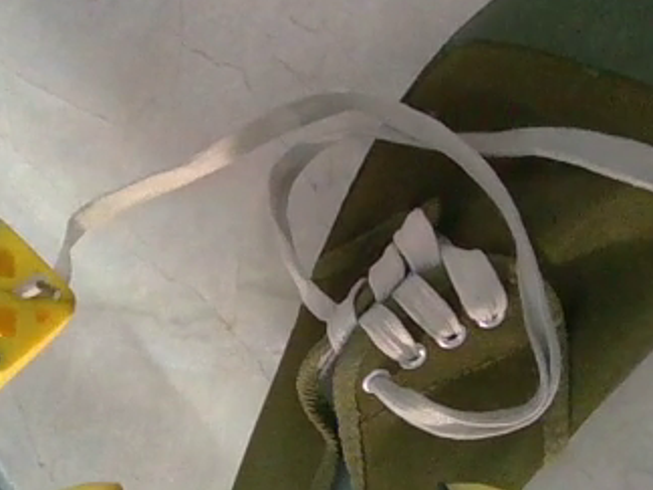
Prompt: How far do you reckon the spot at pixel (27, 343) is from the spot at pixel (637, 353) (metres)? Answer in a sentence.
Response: Measured in 3D, the distance from the spot at pixel (27, 343) to the spot at pixel (637, 353) is 0.171 m.

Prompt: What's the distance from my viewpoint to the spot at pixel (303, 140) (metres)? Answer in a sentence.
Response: Seen from the camera, the spot at pixel (303, 140) lies at a depth of 0.291 m.

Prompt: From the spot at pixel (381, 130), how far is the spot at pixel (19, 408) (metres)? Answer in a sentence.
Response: The direct distance between the spot at pixel (381, 130) and the spot at pixel (19, 408) works out to 0.242 m.

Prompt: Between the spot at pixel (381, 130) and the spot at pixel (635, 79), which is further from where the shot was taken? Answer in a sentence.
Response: Between the spot at pixel (635, 79) and the spot at pixel (381, 130), the more distant from the lens is the spot at pixel (381, 130).

